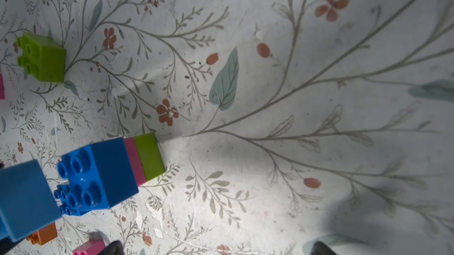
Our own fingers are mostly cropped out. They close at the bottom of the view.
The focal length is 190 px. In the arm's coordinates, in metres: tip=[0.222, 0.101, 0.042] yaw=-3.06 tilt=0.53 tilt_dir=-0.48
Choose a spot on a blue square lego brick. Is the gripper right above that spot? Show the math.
Blue square lego brick: pixel (95, 168)
Where the gripper would land: (244, 214)
Error right in the picture ≈ -0.061 m
Error up in the picture ≈ 0.037 m
Picture right, in the arm's axes = (cos(yaw), sin(yaw)) = (cos(-3.06), sin(-3.06)) = (-0.997, -0.082)
Picture up, in the arm's axes = (-sin(yaw), cos(yaw)) = (0.082, -0.997)
Move = error right × picture right + error up × picture up = -0.061 × (-0.997, -0.082) + 0.037 × (0.082, -0.997) = (0.064, -0.032) m
Goal = tip + move = (0.222, 0.101) + (0.064, -0.032) = (0.286, 0.069) m
Length of the move = √(0.064² + (-0.032)²) = 0.072 m
Lined up (within 0.02 m)? 0.072 ≥ 0.02, so no
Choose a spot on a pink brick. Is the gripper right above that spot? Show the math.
Pink brick: pixel (84, 253)
Where the gripper would land: (244, 214)
Error right in the picture ≈ -0.171 m
Error up in the picture ≈ -0.079 m
Picture right, in the arm's axes = (cos(yaw), sin(yaw)) = (cos(-3.06), sin(-3.06)) = (-0.997, -0.082)
Picture up, in the arm's axes = (-sin(yaw), cos(yaw)) = (0.082, -0.997)
Move = error right × picture right + error up × picture up = -0.171 × (-0.997, -0.082) + (-0.079) × (0.082, -0.997) = (0.164, 0.093) m
Goal = tip + move = (0.222, 0.101) + (0.164, 0.093) = (0.386, 0.194) m
Length of the move = √(0.164² + 0.093²) = 0.189 m
Lined up (within 0.02 m)? 0.189 ≥ 0.02, so no
